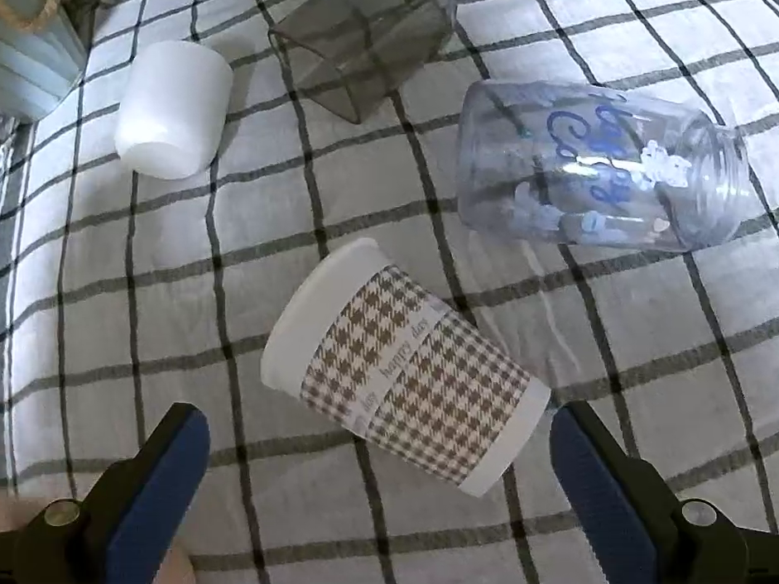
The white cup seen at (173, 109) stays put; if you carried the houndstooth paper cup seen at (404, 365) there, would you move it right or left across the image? left
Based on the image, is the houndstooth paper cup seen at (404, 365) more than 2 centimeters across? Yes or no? yes
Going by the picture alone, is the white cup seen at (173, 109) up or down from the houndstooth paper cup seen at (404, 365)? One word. up
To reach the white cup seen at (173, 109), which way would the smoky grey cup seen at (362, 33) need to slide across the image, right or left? left
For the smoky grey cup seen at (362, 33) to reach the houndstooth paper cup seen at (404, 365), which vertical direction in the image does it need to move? down
